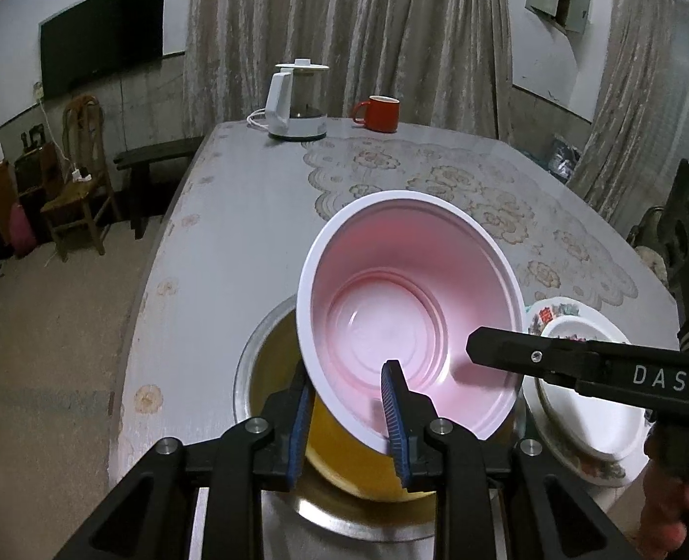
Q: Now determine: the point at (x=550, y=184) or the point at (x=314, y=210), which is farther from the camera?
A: point at (x=550, y=184)
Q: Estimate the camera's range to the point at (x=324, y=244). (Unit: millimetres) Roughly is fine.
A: 113
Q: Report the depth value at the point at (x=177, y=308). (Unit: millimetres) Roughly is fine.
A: 248
